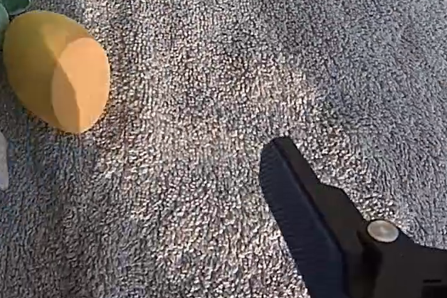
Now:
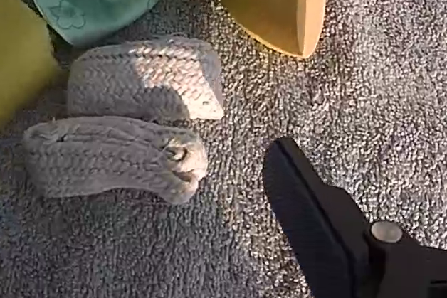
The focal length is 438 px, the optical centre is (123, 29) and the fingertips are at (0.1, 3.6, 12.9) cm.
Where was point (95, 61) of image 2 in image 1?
out of view
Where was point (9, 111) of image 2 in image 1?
out of view
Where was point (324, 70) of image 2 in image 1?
[110, 138]
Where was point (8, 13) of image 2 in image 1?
out of view
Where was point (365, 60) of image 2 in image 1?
[153, 126]
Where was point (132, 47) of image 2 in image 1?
out of view
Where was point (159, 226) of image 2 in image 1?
out of view
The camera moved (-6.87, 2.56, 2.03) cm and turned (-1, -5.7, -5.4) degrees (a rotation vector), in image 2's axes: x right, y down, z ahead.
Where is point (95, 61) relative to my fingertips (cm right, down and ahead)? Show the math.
In image 1: out of view, so can't triangulate
Depth: about 14.8 cm
Right of the camera = (x - centre x) * depth / focal length = (95 - 123) * 14.8 / 438 = -0.9 cm
Down from the camera = (y - centre y) * depth / focal length = (61 - 29) * 14.8 / 438 = 1.1 cm
From the fingertips = (right, down, depth) - fingertips = (-0.9, 1.1, 14.8) - (0.1, 3.6, 12.9) = (-1.0, -2.5, 1.9) cm
Between the fingers? no
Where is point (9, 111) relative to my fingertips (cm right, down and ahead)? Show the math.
In image 1: out of view, so can't triangulate
Depth: about 14.8 cm
Right of the camera: about -4.0 cm
Down from the camera: about 2.9 cm
From the fingertips = (right, down, depth) - fingertips = (-4.0, 2.9, 14.8) - (0.1, 3.6, 12.9) = (-4.1, -0.7, 1.9) cm
Between the fingers? no
